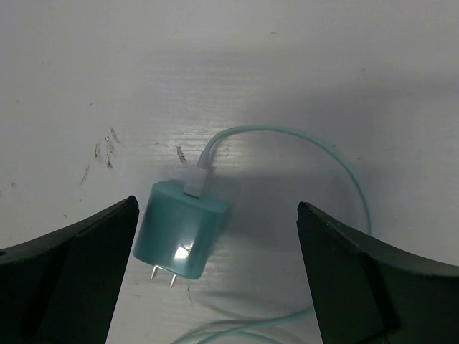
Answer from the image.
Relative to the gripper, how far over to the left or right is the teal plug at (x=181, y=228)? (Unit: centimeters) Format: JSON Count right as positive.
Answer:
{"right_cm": -1.9}
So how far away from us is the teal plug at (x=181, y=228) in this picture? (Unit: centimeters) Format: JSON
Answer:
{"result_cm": 15.0}
